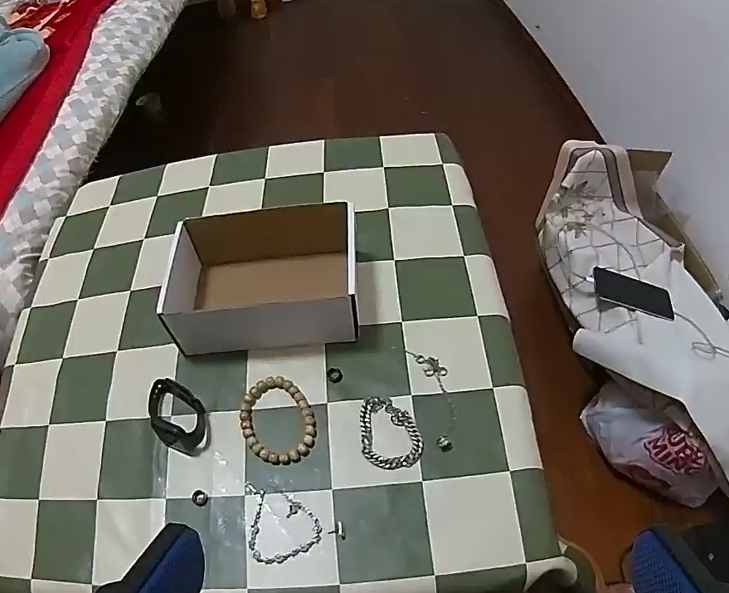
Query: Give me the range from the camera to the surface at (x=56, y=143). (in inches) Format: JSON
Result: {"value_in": 29.4}
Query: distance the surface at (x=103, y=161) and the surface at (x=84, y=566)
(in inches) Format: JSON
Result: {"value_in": 55.5}
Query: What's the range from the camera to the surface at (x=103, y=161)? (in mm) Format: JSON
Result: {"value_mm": 1451}
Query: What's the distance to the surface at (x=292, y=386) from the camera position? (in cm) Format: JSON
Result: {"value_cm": 45.3}
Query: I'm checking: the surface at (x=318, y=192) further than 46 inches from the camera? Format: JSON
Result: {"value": false}
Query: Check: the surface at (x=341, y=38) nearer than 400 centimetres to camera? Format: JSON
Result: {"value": true}
